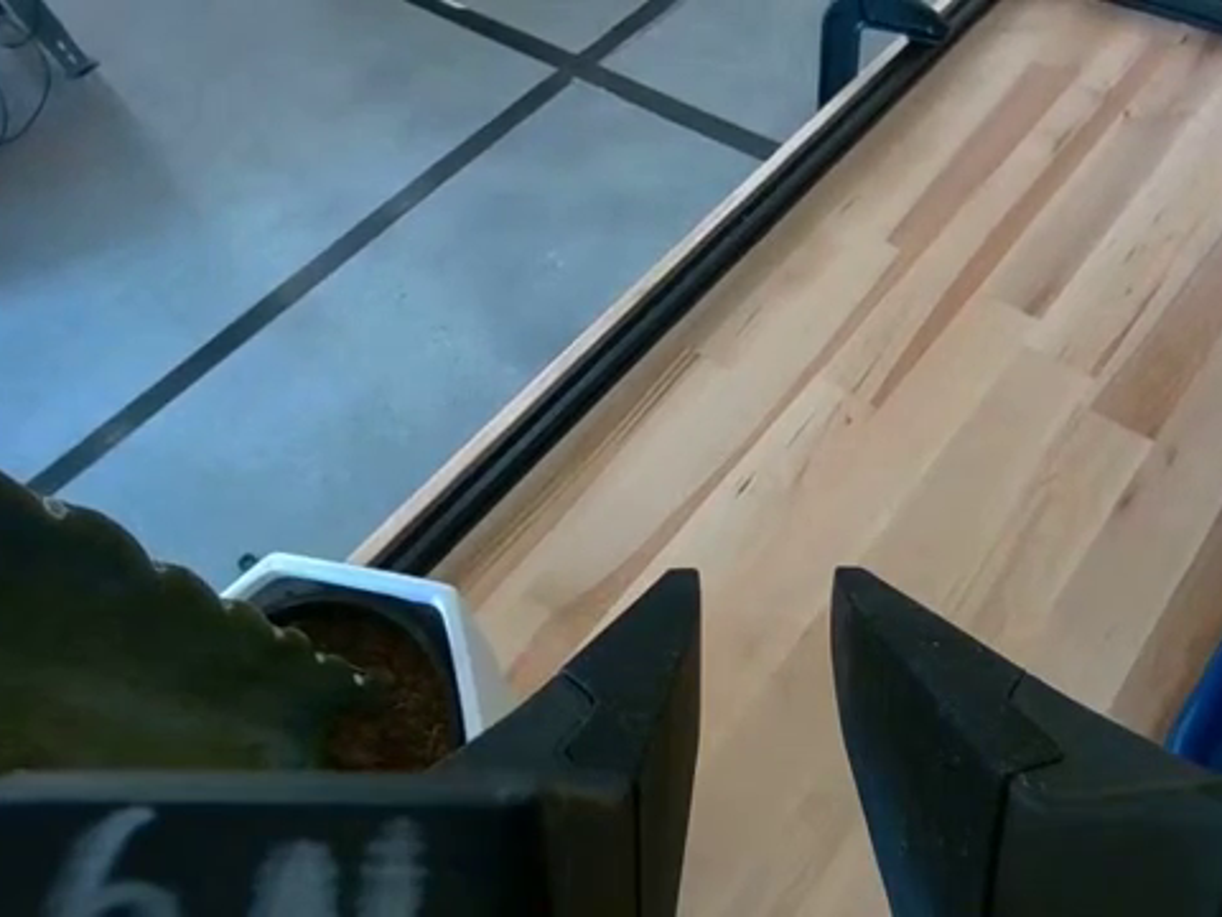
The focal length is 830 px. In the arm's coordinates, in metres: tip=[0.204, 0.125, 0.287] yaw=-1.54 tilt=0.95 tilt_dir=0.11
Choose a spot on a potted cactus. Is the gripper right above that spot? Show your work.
Potted cactus: at (70, 661)
Where the gripper would land: (802, 897)
Offset right in the picture: about -0.146 m
Offset up in the picture: about 0.014 m
Picture right, in the arm's axes = (cos(yaw), sin(yaw)) = (cos(-1.54), sin(-1.54)) = (0.031, -1.000)
Picture up, in the arm's axes = (-sin(yaw), cos(yaw)) = (1.000, 0.031)
Move = offset right * picture right + offset up * picture up = -0.146 * (0.031, -1.000) + 0.014 * (1.000, 0.031) = (0.009, 0.146) m
Goal = tip + move = (0.204, 0.125) + (0.009, 0.146) = (0.213, 0.271) m
Length of the move = sqrt(0.009^2 + 0.146^2) = 0.146 m
Lined up (within 0.02 m)? 0.146 >= 0.02, so no
